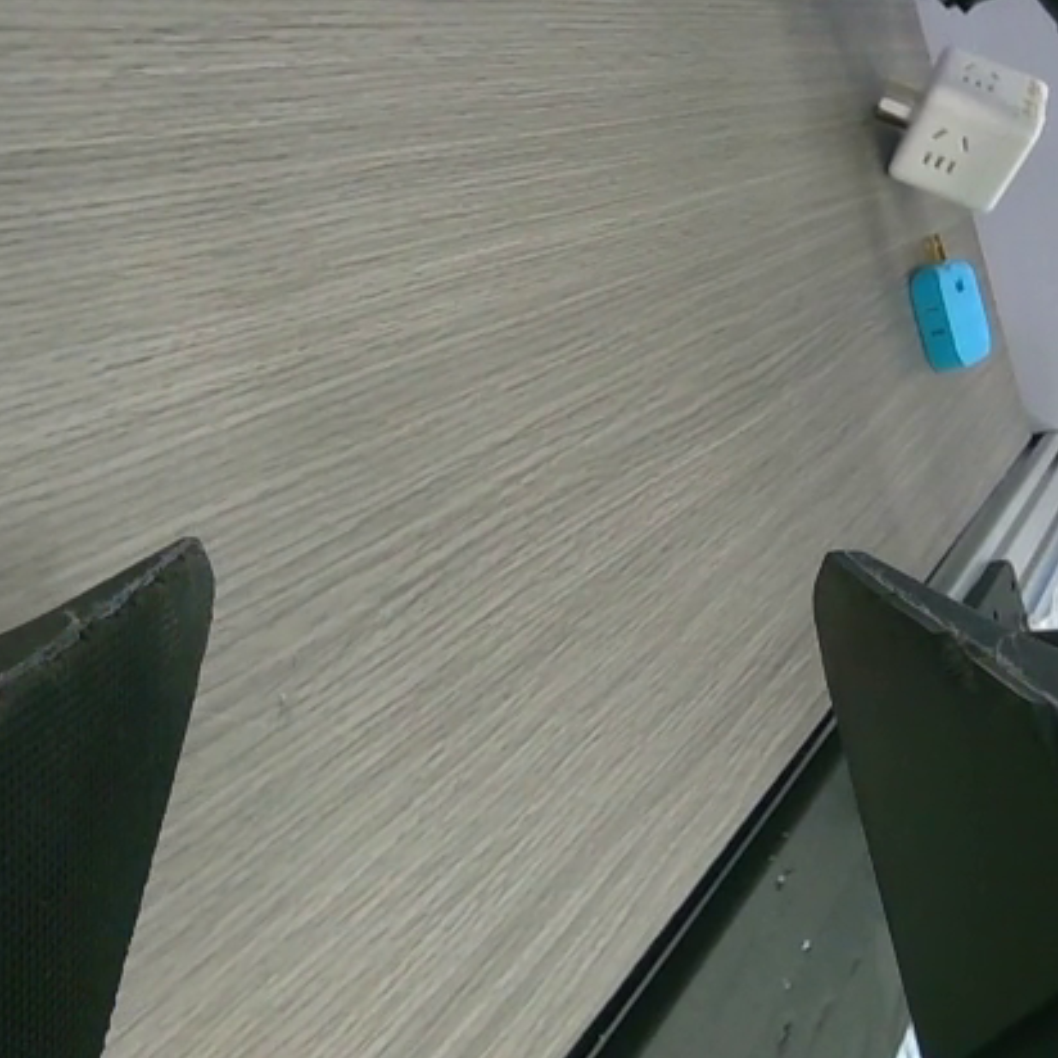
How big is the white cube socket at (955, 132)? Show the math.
Physical size: about 6.9 cm
Opposite edges: (932, 191), (984, 60)
Size in pixels = sqrt((984 - 932)^2 + (191 - 60)^2) = 141 px
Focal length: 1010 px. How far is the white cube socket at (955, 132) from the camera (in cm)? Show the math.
Depth = focal length * physical size / size in pixels = 1010 * 6.9 / 141 = 49.4 cm
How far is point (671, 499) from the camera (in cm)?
32.8
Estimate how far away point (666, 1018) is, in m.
0.282
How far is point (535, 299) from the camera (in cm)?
29.2
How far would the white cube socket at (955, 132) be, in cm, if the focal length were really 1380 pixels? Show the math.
Depth = focal length * physical size / size in pixels = 1380 * 6.9 / 141 = 67.5 cm
